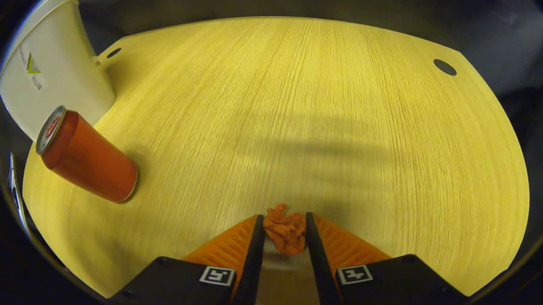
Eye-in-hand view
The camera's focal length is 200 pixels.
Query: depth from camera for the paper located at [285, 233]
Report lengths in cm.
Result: 13.5 centimeters
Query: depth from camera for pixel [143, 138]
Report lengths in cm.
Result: 20.8 centimeters
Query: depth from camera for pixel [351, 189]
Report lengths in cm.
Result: 15.9 centimeters
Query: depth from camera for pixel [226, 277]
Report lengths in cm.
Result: 6.9 centimeters
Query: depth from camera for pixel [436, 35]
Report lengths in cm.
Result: 25.9 centimeters
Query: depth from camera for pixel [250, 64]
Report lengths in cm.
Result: 25.8 centimeters
